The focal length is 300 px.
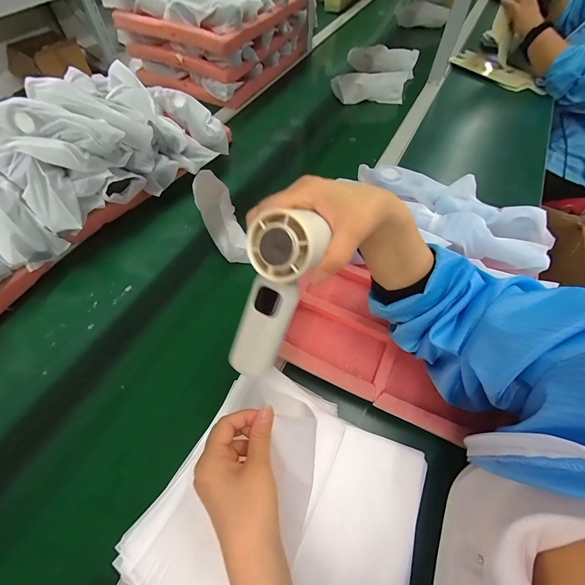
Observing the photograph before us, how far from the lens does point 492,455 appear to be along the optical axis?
26.0cm

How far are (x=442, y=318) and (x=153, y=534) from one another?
0.37m

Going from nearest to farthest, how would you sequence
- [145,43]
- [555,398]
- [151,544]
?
1. [555,398]
2. [151,544]
3. [145,43]

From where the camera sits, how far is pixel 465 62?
0.95 m

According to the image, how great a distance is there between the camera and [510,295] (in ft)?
0.97

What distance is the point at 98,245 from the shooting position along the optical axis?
1.946 ft

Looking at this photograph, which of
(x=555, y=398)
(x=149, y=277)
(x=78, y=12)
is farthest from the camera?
(x=78, y=12)

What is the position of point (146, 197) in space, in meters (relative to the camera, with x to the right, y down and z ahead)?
(-0.289, -0.187, 0.599)

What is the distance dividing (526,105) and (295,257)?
1.12m

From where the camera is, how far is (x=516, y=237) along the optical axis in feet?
1.56

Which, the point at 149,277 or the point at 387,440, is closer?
the point at 387,440

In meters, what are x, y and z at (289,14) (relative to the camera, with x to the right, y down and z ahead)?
(-0.007, -0.759, 0.826)

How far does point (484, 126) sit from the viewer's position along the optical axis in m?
0.93

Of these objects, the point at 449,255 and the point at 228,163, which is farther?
the point at 228,163

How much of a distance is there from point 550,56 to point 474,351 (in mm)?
1152

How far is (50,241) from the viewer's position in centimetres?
49.4

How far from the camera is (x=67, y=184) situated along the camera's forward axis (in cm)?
49.7

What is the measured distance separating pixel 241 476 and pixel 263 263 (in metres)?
0.17

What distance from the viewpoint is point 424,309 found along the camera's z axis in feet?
1.11

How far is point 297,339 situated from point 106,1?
0.94 metres

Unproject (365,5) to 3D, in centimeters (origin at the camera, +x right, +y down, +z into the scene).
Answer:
(30.1, -118.1, 125.0)

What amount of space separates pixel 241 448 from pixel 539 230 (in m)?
0.53

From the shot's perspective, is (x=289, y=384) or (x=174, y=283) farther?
(x=174, y=283)
